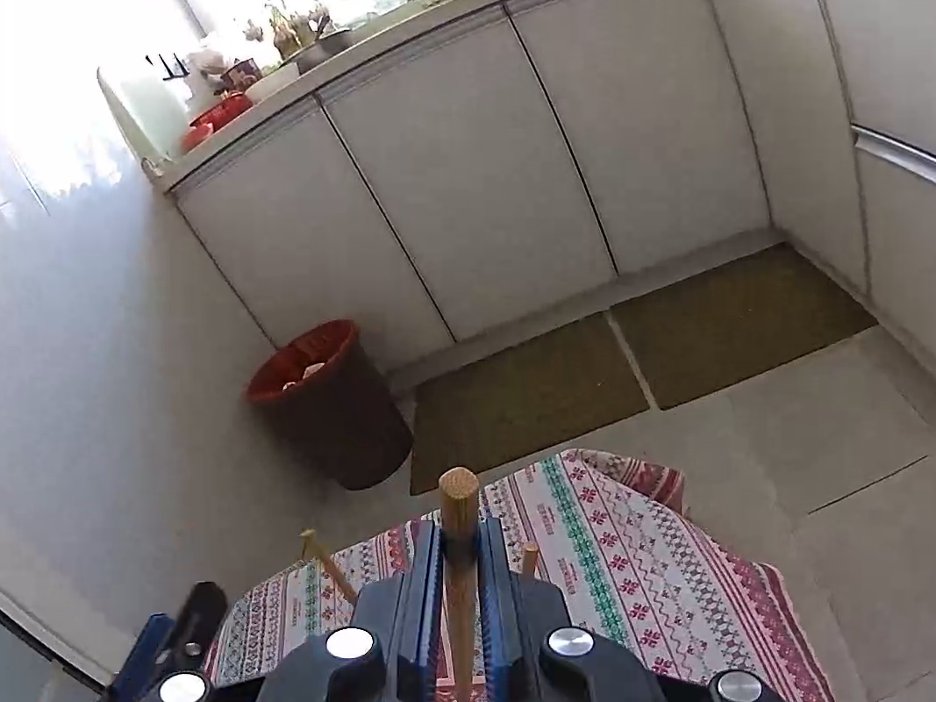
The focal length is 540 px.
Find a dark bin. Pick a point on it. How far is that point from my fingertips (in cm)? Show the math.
Where the fingertips would meet: at (465, 555), depth: about 12.9 cm
Dark bin: at (340, 418), depth: about 105.2 cm
Ahead = object depth - fingertip depth = 105.2 - 12.9 = 92.3 cm
Right of the fingertips: about -23.9 cm
Down from the fingertips: about -1.3 cm
Total distance = sqrt(ahead^2 + right^2 + down^2) = sqrt(92.3^2 + (-23.9)^2 + (-1.3)^2) = 95.4 cm
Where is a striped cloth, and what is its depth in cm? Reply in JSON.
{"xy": [628, 576], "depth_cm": 44.8}
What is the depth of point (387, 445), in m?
1.14
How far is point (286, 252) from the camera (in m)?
1.11
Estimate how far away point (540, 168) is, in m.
1.01
